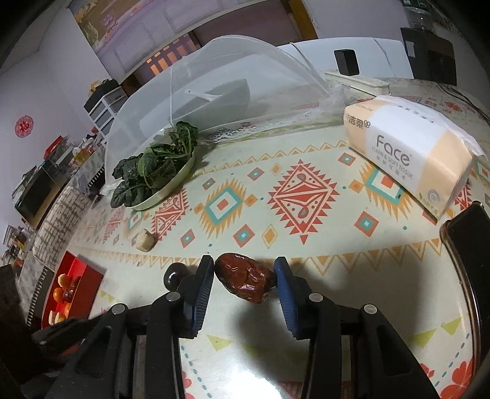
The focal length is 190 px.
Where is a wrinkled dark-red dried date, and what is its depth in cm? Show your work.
Location: (244, 281)
Endpoints: (235, 295), (252, 258)
Size in the image = sqrt((252 - 235)**2 + (295 - 258)**2) = 41 px
Actual size ~ 2.5 cm
Distance = focal length * actual size / size in the image = 190 * 2.5 / 41 = 11.6 cm
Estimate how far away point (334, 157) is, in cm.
19.2
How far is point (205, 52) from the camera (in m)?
0.285
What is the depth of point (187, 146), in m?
0.287
